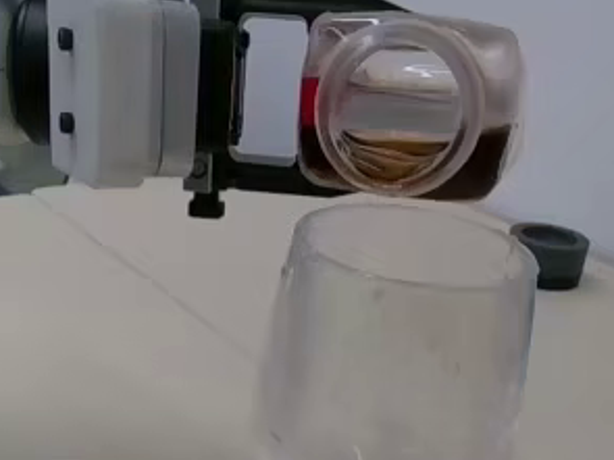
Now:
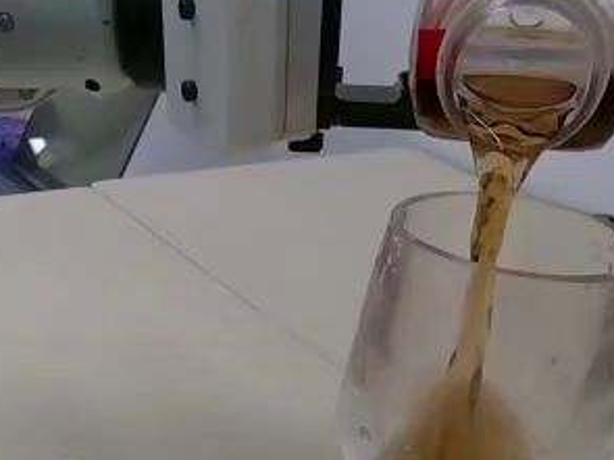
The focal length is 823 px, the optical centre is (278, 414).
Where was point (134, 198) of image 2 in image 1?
[73, 207]
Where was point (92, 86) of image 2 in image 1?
moved
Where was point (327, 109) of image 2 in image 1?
moved
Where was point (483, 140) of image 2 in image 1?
moved
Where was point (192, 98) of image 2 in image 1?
moved
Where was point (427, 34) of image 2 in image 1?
moved
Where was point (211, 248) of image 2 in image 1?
[150, 256]
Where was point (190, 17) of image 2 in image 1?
moved
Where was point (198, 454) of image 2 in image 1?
out of view
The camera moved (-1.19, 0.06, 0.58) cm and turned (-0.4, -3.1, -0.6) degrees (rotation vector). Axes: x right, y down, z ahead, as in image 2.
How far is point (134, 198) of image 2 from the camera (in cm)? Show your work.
In image 1: (73, 207)
Lens distortion: small
With the camera's turn undone = (73, 207) rotated by (0.4, 3.1, 0.6) degrees = (122, 201)
Shift in x = 122 - 134 = -12 px
Pixels from centre = 122 - 278 = -156 px
Depth = (focal length * move right - pixels from centre * move ahead) / shift = (823 * (-1.19) - (-156) * 0.58) / (-12) = (-979.37 - (-90.48)) / (-12) = -888.89 / (-12) = 74.1 cm
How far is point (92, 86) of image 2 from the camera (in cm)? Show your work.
In image 1: it moved, so can't triangulate
Depth ≈ 26.8 cm
